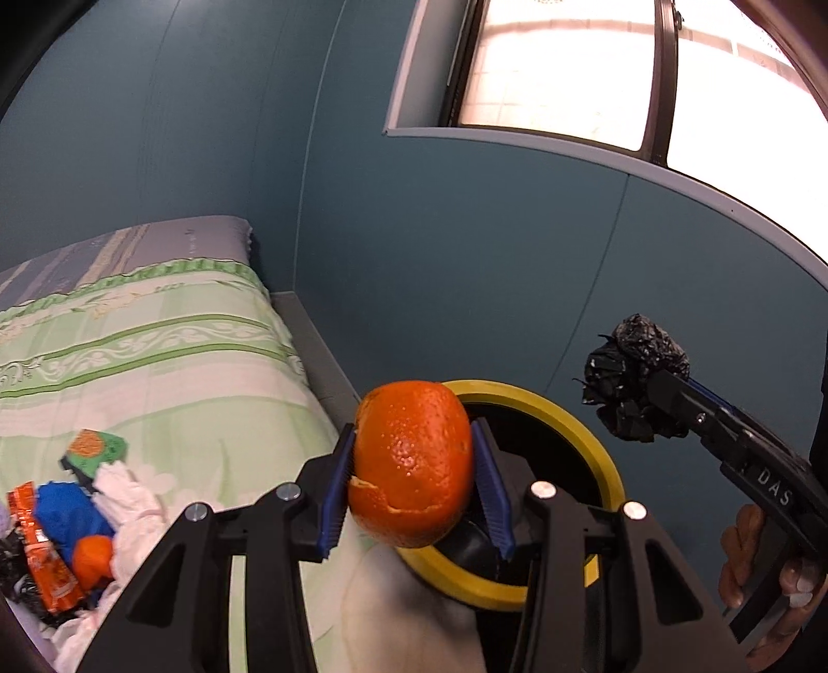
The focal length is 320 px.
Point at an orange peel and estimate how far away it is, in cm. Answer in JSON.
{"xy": [411, 468], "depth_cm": 8.9}
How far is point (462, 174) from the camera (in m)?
0.541
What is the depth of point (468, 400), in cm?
37.4
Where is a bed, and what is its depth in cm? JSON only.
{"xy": [154, 362], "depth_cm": 31.0}
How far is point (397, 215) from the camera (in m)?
0.746
